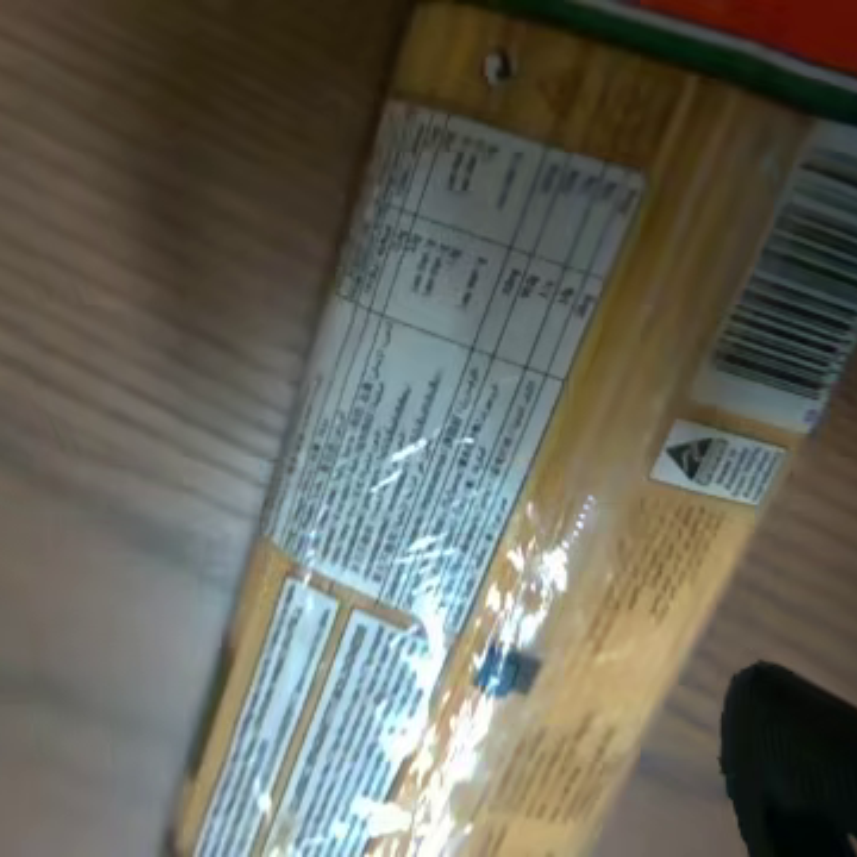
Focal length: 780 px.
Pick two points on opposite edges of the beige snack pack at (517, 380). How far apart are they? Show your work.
True size ~ 8.4 cm
Endpoints: (334, 281), (764, 514)
Apparent size = sqrt((764 - 334)**2 + (514 - 281)**2) = 489 px
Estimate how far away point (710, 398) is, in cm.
12.3
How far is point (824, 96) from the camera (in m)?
0.110
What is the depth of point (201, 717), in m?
0.167
